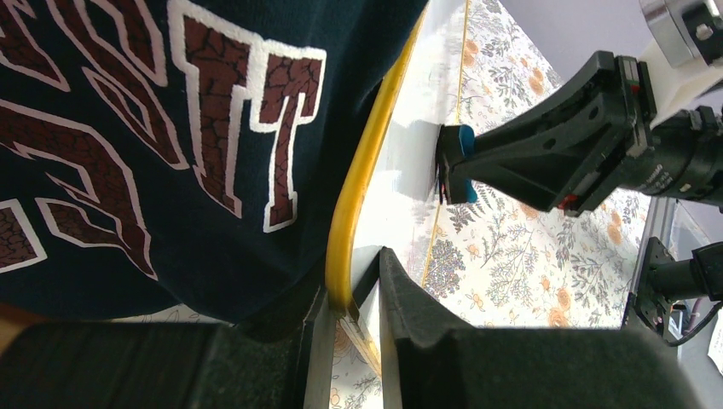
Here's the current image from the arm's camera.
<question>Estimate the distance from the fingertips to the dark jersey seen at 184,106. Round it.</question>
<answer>9 centimetres</answer>
